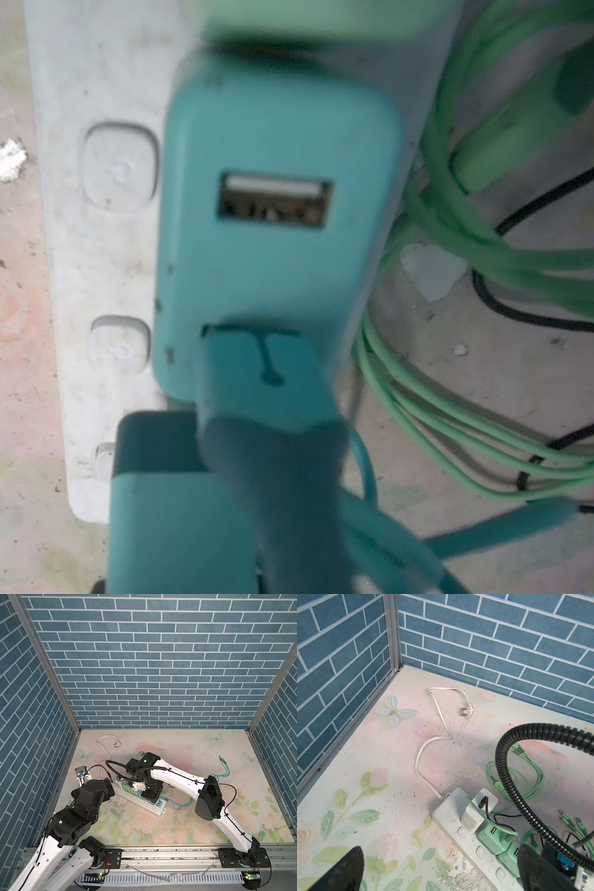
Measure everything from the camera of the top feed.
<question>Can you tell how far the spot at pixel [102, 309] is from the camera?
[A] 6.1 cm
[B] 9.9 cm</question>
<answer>B</answer>
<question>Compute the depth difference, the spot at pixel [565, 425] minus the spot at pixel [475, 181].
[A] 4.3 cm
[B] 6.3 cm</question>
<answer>B</answer>
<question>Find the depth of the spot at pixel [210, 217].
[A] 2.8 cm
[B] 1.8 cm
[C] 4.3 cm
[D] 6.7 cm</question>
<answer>D</answer>
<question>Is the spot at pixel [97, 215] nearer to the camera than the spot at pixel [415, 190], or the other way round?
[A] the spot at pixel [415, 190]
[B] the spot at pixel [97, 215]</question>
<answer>B</answer>
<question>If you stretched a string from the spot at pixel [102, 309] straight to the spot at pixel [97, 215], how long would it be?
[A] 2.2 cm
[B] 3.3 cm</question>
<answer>A</answer>
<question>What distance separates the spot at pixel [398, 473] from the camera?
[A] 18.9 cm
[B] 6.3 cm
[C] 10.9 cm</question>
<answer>A</answer>
